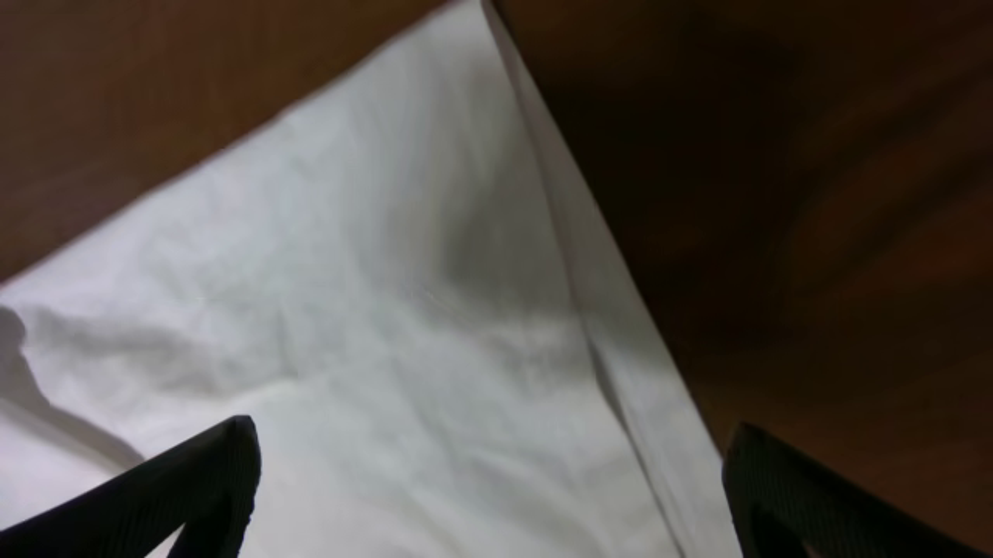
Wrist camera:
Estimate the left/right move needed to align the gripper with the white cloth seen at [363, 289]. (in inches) 1.8 in left or so.
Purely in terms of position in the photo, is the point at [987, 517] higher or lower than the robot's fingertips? The point at [987, 517] is lower in the photo.
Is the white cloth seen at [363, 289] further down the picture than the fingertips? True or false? False.
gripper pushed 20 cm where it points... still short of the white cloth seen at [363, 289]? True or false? False
